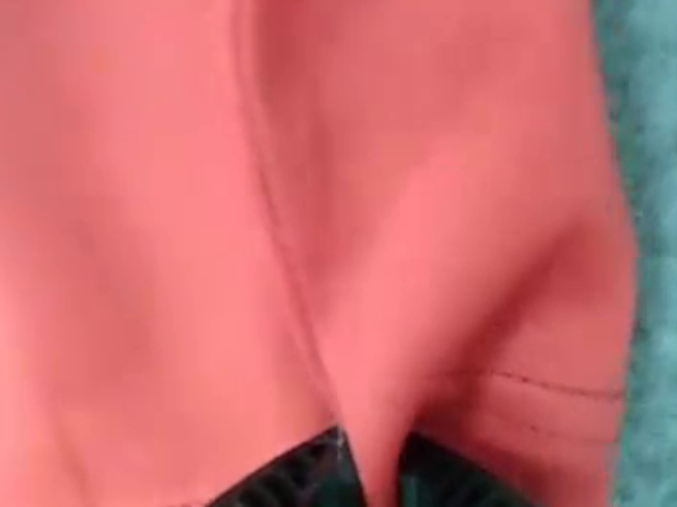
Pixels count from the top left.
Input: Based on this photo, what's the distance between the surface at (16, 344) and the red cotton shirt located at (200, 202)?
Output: Around 3.5 centimetres
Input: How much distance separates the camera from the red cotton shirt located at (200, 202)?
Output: Around 12.0 centimetres
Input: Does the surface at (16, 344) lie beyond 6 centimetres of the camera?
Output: Yes
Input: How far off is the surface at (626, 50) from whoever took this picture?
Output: Around 10.9 centimetres
